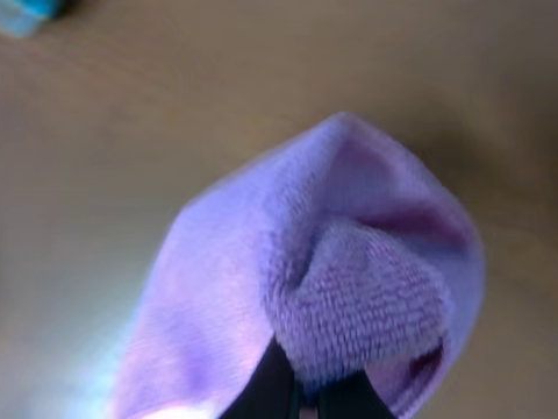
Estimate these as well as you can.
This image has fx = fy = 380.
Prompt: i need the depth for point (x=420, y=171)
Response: 27.0cm

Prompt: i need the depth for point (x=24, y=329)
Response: 29.0cm

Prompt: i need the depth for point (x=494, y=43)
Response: 28.4cm

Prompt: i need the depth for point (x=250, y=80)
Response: 30.3cm

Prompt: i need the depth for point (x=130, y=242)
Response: 29.2cm

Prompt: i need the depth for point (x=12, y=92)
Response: 32.6cm

